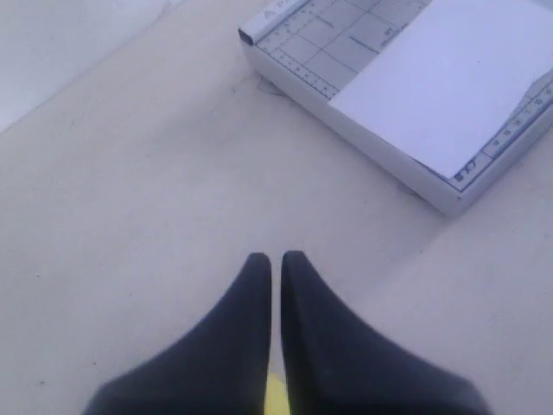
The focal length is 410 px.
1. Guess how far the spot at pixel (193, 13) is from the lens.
Roughly 44.7 centimeters from the viewpoint.
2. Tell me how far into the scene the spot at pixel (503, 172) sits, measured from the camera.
Somewhere near 28.0 centimeters.
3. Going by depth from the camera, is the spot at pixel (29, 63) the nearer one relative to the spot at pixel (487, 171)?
No
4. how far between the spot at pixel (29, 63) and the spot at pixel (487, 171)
It comes to 41.0 centimeters.
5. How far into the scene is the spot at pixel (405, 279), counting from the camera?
26.6 centimeters.
